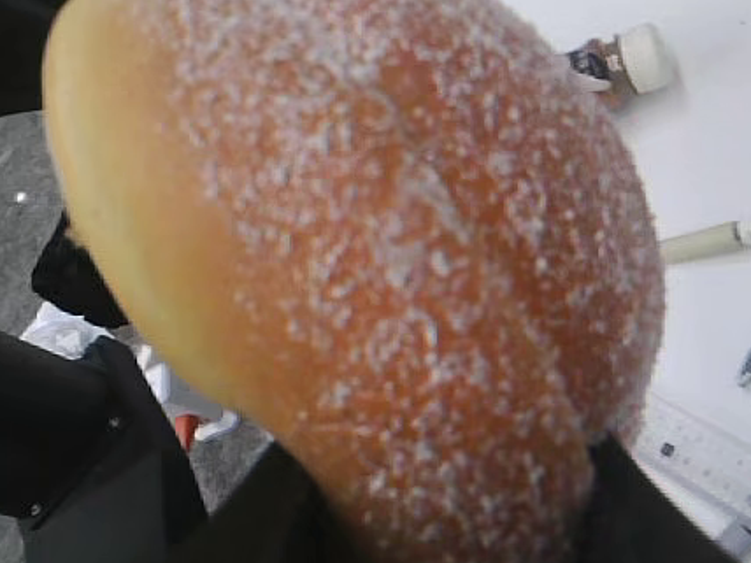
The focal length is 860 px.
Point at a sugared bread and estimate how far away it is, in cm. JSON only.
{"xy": [372, 237], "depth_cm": 8.4}
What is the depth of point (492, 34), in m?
0.099
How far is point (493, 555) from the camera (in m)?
0.088
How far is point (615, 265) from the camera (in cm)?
9.9
